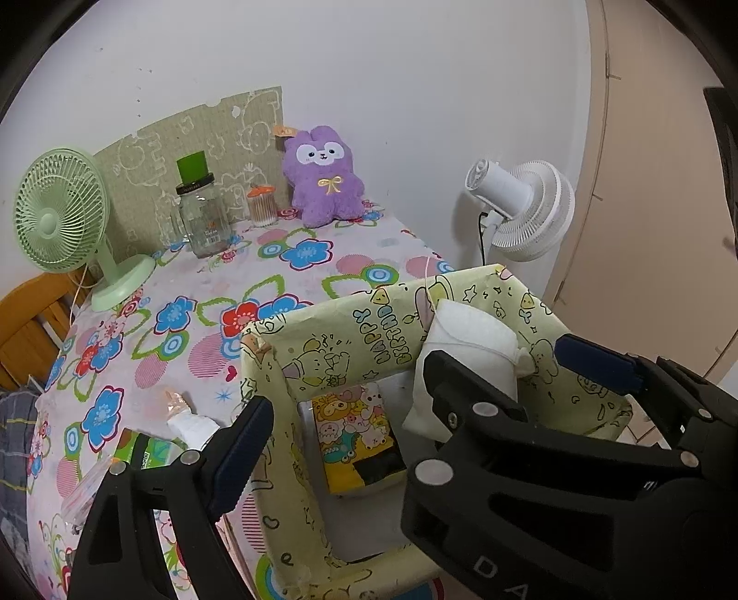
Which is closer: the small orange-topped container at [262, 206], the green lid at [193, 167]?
The green lid.

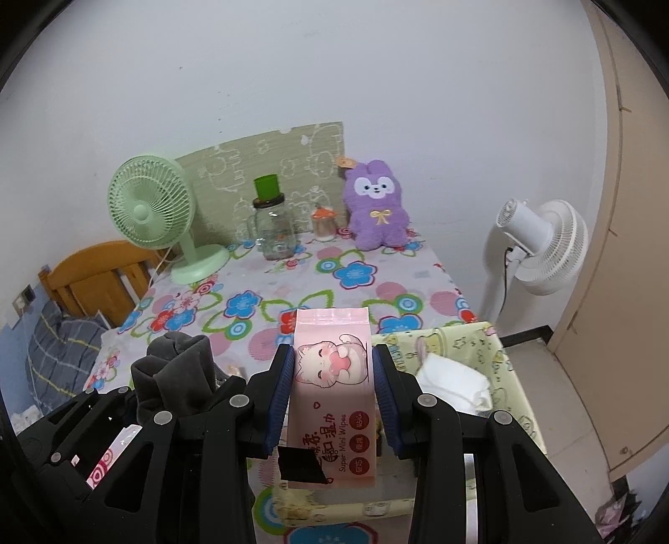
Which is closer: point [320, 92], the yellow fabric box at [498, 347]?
The yellow fabric box at [498, 347].

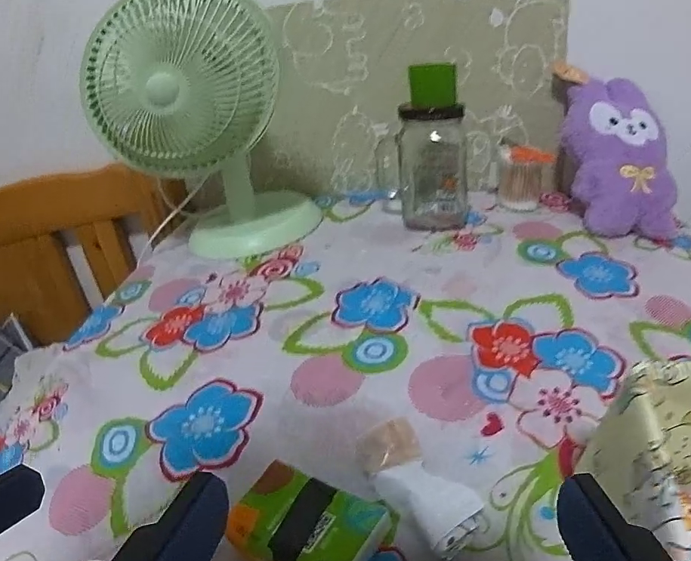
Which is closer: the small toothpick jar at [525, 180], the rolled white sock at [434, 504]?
The rolled white sock.

